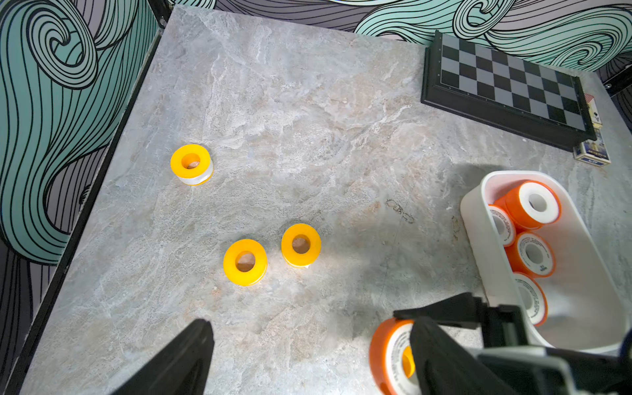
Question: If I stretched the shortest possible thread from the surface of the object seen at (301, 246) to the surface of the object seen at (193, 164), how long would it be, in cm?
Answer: About 15.7 cm

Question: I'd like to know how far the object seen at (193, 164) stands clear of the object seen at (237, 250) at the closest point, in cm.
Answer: About 11.9 cm

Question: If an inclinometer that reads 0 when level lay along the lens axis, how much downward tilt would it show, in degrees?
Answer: About 66 deg

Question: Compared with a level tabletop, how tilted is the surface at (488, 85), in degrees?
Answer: About 1 deg

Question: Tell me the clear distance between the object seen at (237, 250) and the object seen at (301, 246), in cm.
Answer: About 2.3 cm

